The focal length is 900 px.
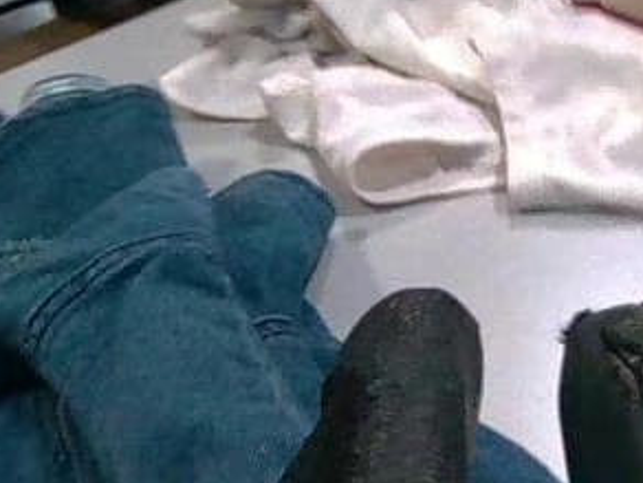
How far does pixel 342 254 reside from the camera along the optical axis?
0.38 metres

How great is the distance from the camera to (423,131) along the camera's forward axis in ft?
1.33

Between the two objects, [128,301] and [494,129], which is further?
[494,129]

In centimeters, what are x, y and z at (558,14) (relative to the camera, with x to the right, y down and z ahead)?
(12.1, -11.6, 45.0)

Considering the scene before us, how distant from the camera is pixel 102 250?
276mm

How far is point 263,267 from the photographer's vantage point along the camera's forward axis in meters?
0.31

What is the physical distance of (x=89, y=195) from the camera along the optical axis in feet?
1.22

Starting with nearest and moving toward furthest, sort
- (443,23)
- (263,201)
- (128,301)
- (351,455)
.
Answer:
(351,455) < (128,301) < (263,201) < (443,23)

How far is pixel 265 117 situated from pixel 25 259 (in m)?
0.23

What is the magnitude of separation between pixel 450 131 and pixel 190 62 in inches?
9.80

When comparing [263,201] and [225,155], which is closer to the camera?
[263,201]

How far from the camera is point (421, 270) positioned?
1.160ft

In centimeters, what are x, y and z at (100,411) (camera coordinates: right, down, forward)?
(-5.4, 4.2, 23.0)

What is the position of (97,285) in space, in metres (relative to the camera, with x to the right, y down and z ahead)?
(-0.062, 0.013, 0.262)

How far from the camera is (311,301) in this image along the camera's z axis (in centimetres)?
35.6

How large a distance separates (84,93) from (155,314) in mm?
175

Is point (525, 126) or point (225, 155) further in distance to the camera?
point (225, 155)

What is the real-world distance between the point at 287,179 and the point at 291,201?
0.066 ft

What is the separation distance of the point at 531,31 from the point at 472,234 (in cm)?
13.2

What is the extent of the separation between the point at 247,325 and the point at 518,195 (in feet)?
0.52

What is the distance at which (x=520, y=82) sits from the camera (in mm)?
407

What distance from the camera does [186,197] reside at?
0.31 meters

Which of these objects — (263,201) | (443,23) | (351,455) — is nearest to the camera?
(351,455)
